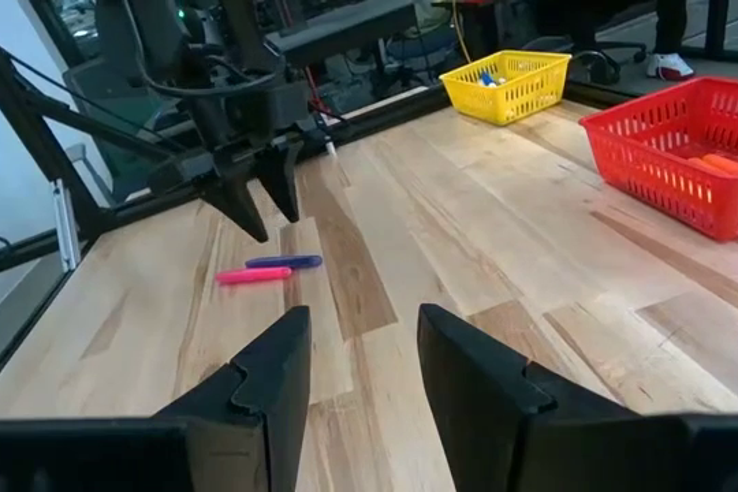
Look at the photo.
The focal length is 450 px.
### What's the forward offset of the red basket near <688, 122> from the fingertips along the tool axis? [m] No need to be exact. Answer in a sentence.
Only counting the approach direction, the red basket near <688, 122> is forward of the fingertip plane by 0.30 m.

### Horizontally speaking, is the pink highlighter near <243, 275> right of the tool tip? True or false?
False

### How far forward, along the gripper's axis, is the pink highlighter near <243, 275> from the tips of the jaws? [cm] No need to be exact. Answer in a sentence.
The remaining forward travel before the fingers are even with the pink highlighter near <243, 275> is 31 cm.

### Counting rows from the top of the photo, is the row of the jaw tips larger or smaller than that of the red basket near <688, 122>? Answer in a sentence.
The row number is larger for the jaw tips.

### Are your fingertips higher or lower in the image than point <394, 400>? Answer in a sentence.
The fingertips are higher in the image.

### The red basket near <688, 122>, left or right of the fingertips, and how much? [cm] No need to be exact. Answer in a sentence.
The left/right displacement of the red basket near <688, 122> relative to the tool tip is 31 cm to the right.

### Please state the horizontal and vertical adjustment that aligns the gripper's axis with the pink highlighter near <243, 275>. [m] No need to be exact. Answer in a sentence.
In the tool frame, pointing the fingers straight at the pink highlighter near <243, 275> calls for a shift of 0.09 m to the left and 0.13 m down.

